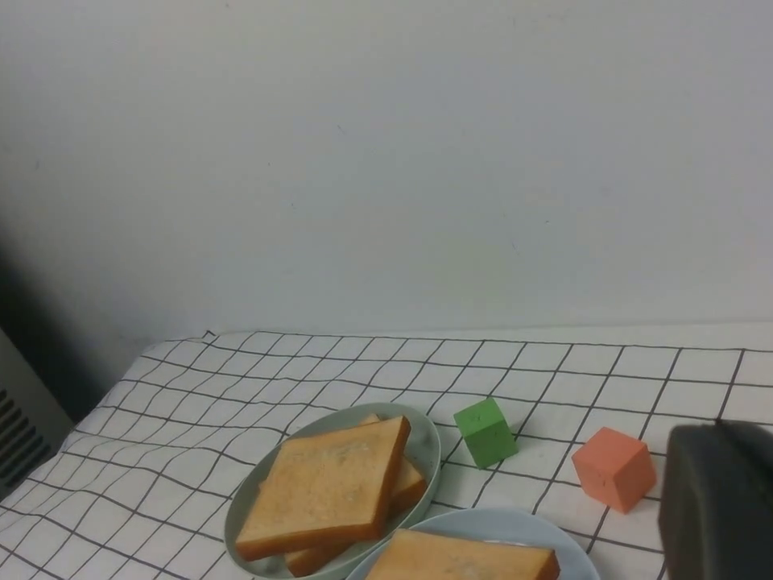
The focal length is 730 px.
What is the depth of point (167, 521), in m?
0.663
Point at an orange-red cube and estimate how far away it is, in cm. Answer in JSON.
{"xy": [613, 470], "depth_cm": 47.0}
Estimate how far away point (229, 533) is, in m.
0.593
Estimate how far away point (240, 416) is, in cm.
77.2
